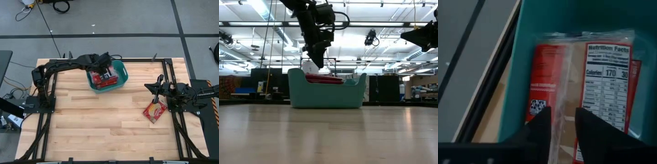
Operator: tool tip to the top bag @ (x=608, y=72), in tool frame
Give it in centimeters.
Robot: Head 5.1 centimetres right, 1.3 centimetres up and 6.8 centimetres forward.
